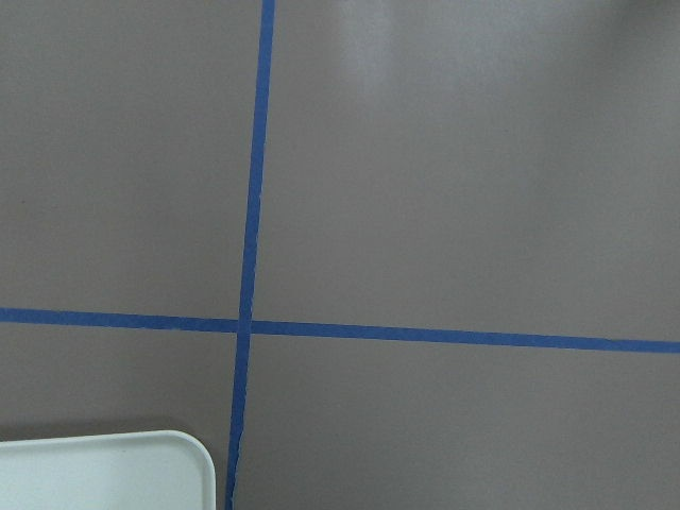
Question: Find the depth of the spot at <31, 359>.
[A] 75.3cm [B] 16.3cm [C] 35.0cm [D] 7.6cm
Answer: [C] 35.0cm

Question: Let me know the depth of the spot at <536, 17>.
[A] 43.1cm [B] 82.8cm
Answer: [A] 43.1cm

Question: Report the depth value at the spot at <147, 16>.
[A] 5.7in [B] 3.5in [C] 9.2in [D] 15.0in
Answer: [D] 15.0in

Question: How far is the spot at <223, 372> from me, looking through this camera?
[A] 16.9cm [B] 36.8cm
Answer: [B] 36.8cm

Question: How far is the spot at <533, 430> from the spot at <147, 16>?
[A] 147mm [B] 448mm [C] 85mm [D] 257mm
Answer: [B] 448mm

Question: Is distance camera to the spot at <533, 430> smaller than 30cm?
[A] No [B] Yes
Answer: [A] No

